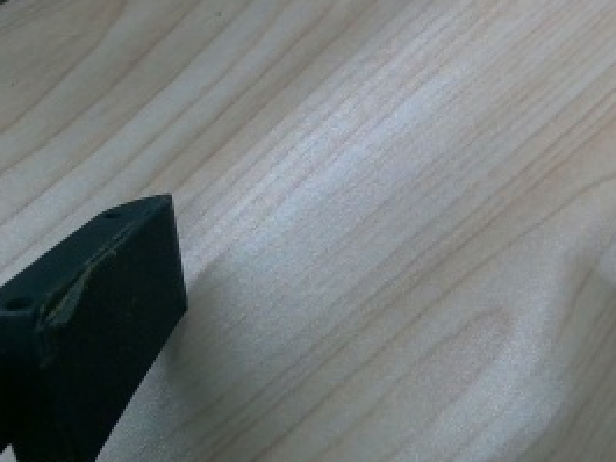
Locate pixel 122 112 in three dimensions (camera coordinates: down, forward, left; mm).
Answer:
(-33, 146, 51)

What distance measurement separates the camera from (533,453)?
113 millimetres

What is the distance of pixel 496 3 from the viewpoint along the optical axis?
0.516 feet

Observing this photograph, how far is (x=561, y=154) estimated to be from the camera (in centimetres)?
13.2

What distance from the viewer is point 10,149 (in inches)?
5.65

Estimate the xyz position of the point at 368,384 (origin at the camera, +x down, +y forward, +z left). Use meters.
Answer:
(0.036, 0.119, -0.015)

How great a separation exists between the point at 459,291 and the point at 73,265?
87mm

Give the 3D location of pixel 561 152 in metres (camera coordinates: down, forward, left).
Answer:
(-0.022, 0.132, -0.070)

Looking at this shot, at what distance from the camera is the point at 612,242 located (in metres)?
0.120

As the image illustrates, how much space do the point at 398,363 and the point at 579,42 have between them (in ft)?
0.376

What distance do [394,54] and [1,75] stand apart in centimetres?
11.5

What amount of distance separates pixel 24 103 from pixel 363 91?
9.6 cm

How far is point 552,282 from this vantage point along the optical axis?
121mm

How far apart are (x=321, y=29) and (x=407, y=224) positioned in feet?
0.231

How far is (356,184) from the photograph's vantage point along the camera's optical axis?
13.2 centimetres

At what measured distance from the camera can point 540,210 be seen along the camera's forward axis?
5.04 inches

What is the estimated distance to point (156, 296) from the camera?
8.8 cm

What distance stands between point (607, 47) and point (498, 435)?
12.1cm
